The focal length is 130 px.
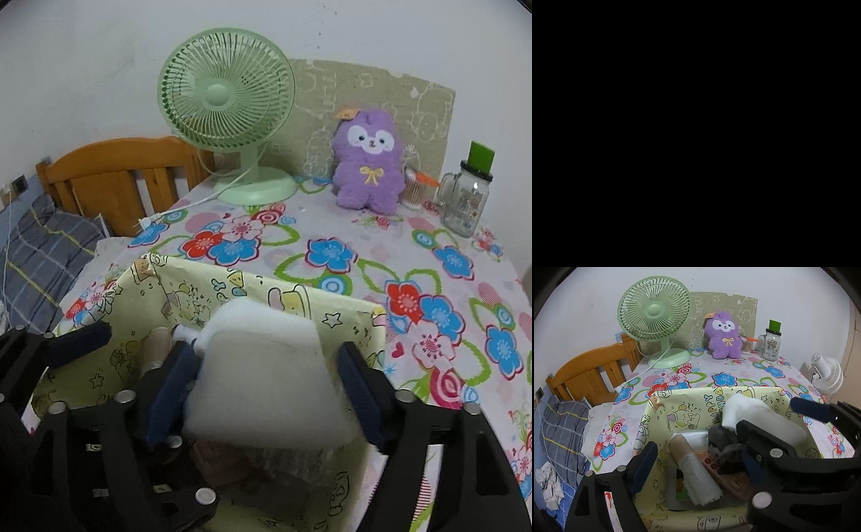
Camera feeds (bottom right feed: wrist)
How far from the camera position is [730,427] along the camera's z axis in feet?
0.420

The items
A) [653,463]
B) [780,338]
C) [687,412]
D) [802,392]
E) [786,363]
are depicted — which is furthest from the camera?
[786,363]

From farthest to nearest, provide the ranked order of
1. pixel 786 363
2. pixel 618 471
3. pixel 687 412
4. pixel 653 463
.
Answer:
pixel 786 363
pixel 687 412
pixel 653 463
pixel 618 471

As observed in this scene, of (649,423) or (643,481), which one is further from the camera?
(649,423)

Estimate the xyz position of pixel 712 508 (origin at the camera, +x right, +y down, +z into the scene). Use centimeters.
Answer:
(1.8, 13.4, 13.0)

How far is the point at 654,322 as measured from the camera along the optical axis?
269mm

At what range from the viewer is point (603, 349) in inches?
17.21

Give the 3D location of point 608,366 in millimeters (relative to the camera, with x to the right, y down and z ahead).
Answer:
(-478, -228, 513)

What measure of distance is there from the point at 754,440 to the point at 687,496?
109 mm

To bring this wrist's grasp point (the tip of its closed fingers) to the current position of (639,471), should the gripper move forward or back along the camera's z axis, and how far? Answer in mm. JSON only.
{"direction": "back", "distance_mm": 58}

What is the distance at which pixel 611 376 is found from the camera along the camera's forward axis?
56.0 centimetres

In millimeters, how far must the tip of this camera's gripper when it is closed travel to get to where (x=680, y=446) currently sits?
35

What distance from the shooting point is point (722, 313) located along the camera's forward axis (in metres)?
0.422

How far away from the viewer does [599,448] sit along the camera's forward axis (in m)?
0.201

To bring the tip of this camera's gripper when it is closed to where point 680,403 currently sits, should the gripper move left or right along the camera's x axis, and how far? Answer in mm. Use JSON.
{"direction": "left", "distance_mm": 25}

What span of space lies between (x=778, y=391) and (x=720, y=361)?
32.7 cm

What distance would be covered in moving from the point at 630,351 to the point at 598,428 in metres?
0.367

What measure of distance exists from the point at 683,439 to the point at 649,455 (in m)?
0.075

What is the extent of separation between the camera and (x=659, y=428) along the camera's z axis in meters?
0.159

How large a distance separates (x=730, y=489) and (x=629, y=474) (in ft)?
0.411

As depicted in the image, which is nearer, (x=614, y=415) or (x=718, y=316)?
(x=614, y=415)

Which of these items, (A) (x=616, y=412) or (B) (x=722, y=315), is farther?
(B) (x=722, y=315)

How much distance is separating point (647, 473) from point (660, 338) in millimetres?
377

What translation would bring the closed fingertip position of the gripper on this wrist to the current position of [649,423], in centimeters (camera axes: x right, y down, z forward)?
(-5.6, -1.8, 0.6)

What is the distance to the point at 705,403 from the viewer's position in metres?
0.173

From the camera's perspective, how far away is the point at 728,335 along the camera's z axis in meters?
0.410

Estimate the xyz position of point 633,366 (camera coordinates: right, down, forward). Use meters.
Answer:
(-0.318, -0.212, 0.528)
